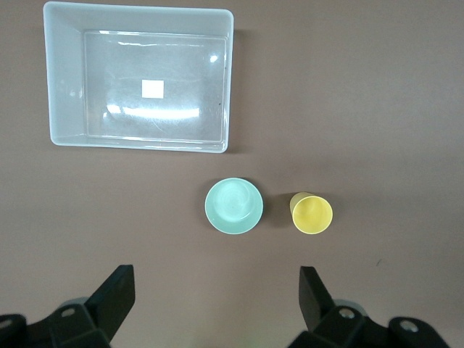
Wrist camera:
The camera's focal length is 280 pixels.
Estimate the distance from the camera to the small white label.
~22.8 in
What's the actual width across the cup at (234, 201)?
~4.8 in
